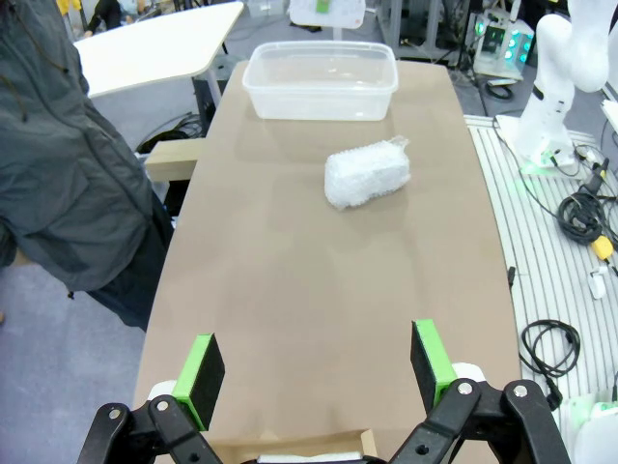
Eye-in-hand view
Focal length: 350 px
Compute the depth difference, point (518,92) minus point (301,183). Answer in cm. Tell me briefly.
Close to 159.6 centimetres.
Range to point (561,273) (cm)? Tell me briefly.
Depth: 67.7 centimetres.
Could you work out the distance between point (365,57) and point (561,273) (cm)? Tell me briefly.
Estimated: 70.2 centimetres.
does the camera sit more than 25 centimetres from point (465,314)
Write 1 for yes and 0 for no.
1
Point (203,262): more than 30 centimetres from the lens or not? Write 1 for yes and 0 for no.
1
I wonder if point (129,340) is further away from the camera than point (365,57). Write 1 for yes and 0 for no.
1
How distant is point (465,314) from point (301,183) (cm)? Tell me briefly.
Around 37.8 centimetres, point to point.
